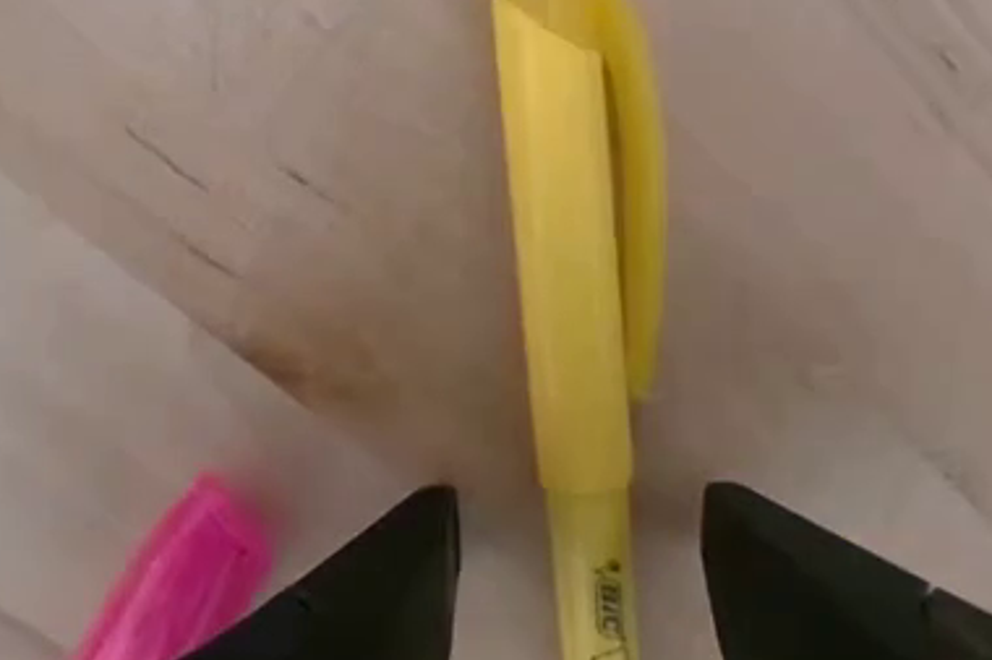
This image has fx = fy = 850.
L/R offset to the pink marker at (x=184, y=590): left: 0.048 m
